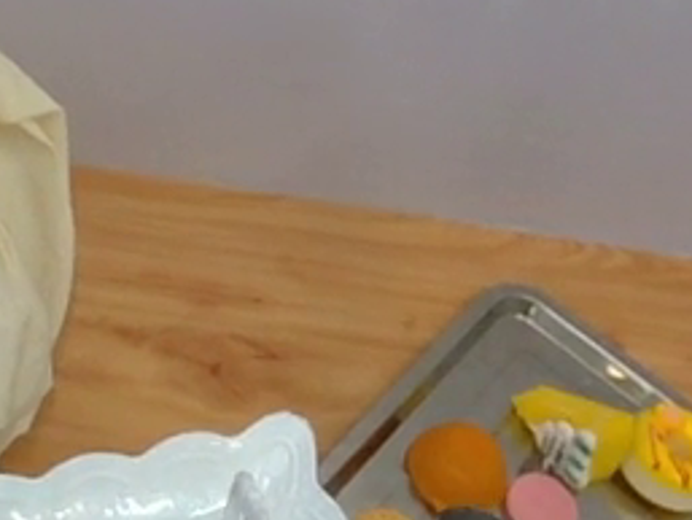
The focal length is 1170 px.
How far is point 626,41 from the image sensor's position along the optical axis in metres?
0.750

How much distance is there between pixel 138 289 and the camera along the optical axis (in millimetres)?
729

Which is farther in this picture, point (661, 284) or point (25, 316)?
point (661, 284)

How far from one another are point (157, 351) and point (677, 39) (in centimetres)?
36.3

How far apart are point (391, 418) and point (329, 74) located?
21.6 cm

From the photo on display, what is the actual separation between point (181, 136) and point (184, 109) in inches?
0.90

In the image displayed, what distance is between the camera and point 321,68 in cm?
73.8

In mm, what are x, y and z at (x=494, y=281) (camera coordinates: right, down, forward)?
(97, 17, 837)

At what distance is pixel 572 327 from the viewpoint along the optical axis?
816 millimetres

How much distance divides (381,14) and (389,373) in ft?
0.718

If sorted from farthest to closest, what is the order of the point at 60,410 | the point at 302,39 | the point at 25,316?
the point at 302,39 → the point at 60,410 → the point at 25,316

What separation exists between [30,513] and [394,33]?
0.464 m

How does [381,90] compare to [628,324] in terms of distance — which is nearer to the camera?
[381,90]

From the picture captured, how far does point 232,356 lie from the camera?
721 mm

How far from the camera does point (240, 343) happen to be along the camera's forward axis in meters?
0.729

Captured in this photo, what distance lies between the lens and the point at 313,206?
826mm

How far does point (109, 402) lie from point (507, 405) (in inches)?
10.21

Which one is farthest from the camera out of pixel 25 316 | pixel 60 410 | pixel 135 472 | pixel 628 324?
pixel 628 324

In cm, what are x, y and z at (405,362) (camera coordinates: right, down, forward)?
(3.5, 6.7, 76.5)

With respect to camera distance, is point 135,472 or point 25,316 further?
point 25,316

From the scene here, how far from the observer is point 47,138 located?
2.059ft

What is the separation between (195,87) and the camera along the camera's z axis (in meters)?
0.739

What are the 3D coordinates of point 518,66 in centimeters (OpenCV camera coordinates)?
(10.0, -11.6, 75.5)
